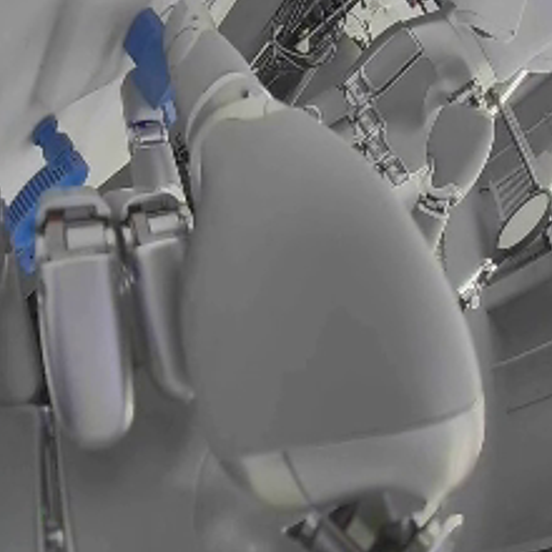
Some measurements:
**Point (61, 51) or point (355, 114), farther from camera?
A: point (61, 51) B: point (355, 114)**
B

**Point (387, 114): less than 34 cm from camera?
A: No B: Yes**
B

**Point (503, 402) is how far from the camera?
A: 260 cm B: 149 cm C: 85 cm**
A

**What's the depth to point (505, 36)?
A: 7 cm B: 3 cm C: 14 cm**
C

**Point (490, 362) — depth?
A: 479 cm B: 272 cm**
B

